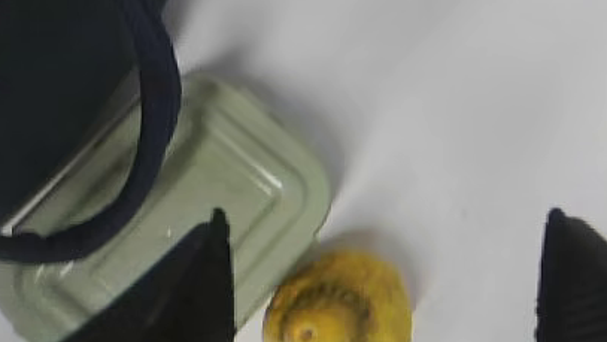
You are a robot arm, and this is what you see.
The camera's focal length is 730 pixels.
> How far forward of the tool tip is the lid seen at [234, 163], along the tool axis?
About 20.5cm
> Which way is the lid seen at [234, 163] from the gripper, left or right?
Left
